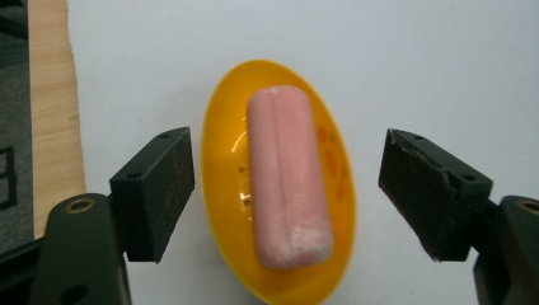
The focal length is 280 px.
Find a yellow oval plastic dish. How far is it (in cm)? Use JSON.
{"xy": [298, 286], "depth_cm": 11.9}
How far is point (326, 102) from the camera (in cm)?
21.7
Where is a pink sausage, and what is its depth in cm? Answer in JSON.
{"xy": [290, 219], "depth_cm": 11.6}
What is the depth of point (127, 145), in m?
0.187
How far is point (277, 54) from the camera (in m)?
0.234
